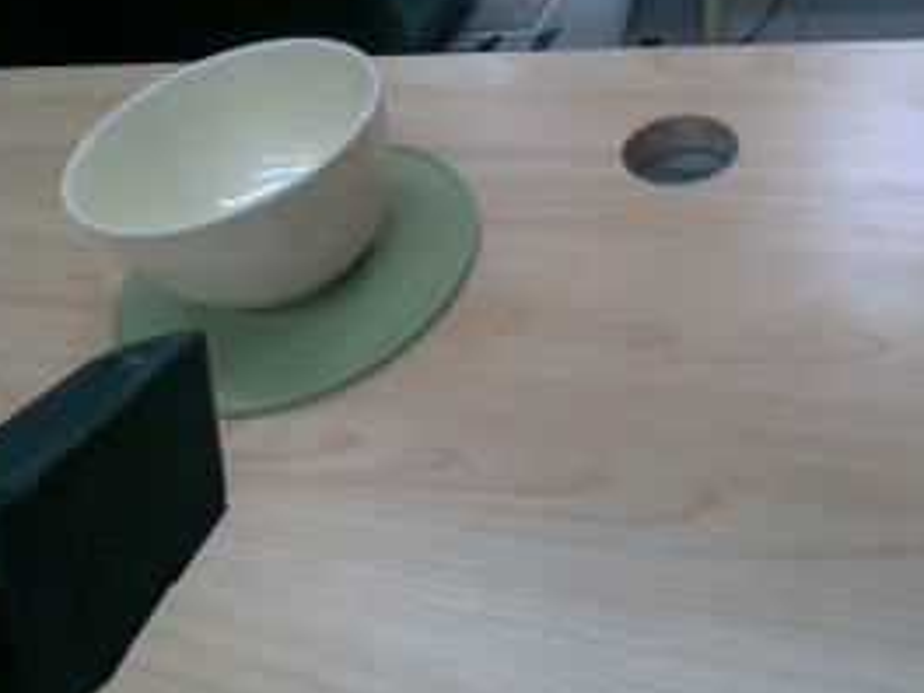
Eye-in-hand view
Answer: to be horizontally centred in the photo, the green coaster at [295, 351] moves right.
Relative to the green coaster at [295, 351], the white bowl at [225, 176] is, in the camera's directions, 4.9 cm left, 7.5 cm up and 5.6 cm forward.
